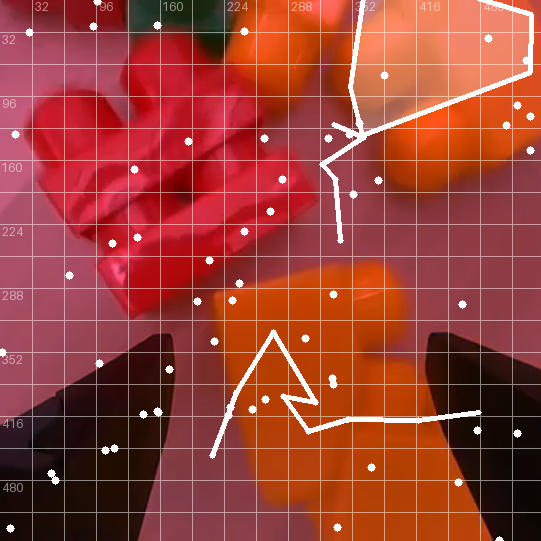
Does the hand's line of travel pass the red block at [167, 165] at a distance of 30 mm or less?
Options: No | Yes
No
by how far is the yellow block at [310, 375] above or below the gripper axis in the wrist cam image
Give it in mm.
Down 15 mm.
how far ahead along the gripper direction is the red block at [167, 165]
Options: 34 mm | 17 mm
34 mm
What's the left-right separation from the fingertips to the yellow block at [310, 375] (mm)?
Right 6 mm.
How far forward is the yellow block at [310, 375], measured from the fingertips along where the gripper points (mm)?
19 mm.
